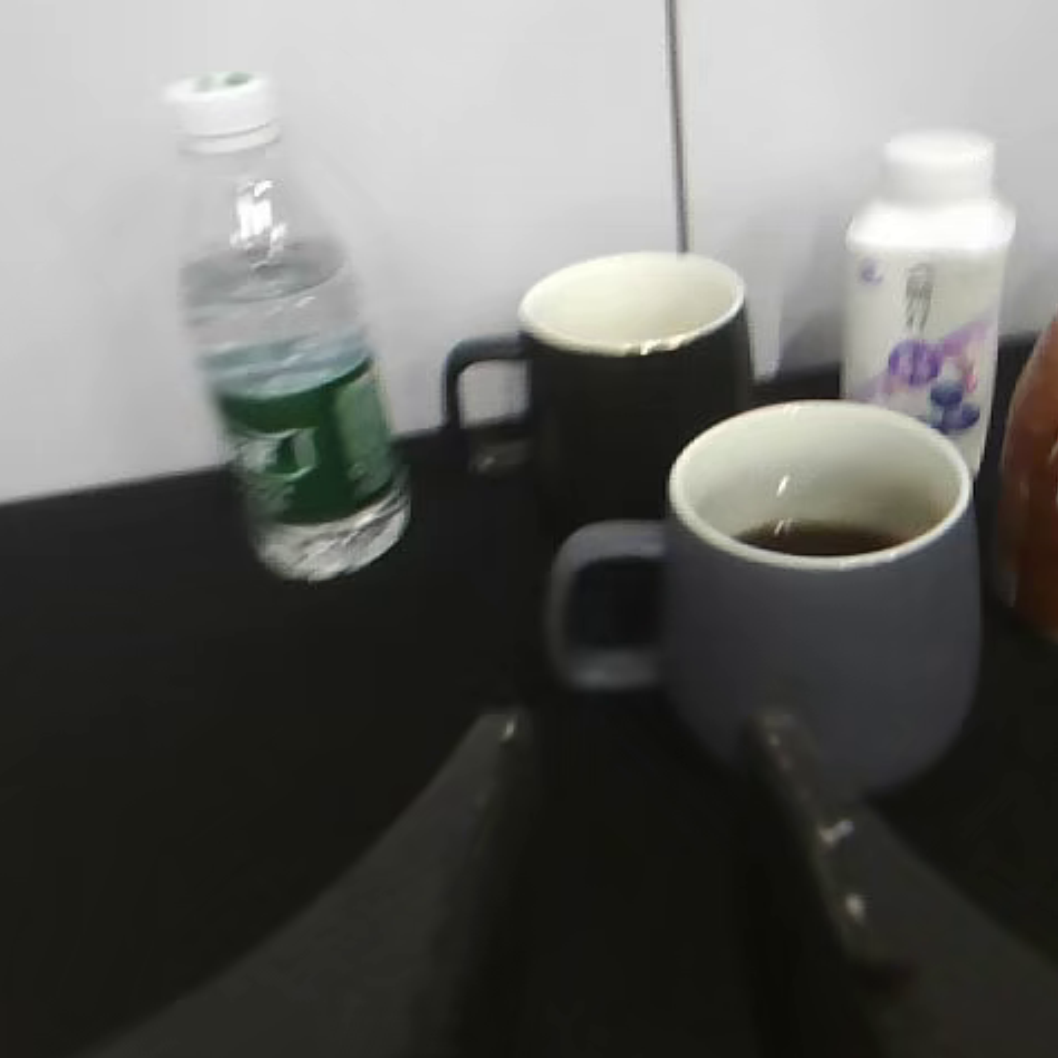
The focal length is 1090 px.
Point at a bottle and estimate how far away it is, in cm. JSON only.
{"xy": [264, 280], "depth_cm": 50.5}
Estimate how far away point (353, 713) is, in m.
0.49
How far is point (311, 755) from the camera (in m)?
0.47
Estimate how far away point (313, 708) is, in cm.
49.3
